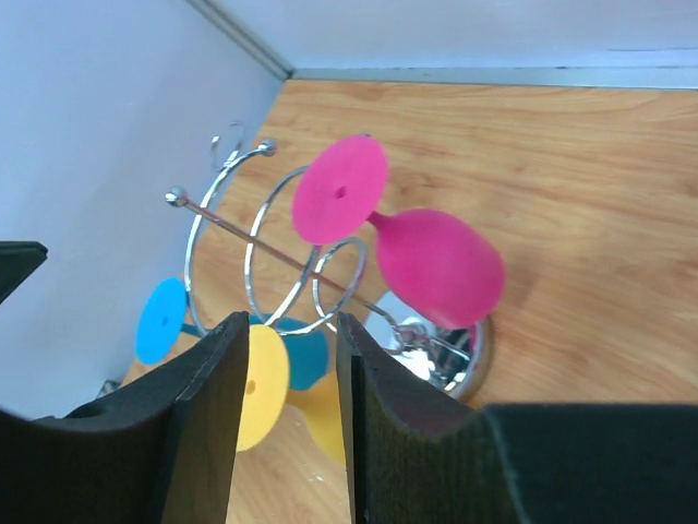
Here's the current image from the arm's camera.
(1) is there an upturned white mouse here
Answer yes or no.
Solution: No.
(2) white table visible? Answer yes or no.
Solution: No.
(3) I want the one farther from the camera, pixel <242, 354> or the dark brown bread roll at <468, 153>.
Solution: I can't see the dark brown bread roll here.
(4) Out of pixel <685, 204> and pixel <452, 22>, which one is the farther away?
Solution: Pixel <452, 22> sits farther back.
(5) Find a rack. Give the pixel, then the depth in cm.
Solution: <447, 349>, 45.5 cm
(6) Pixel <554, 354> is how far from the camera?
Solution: Looks like 41.2 cm.
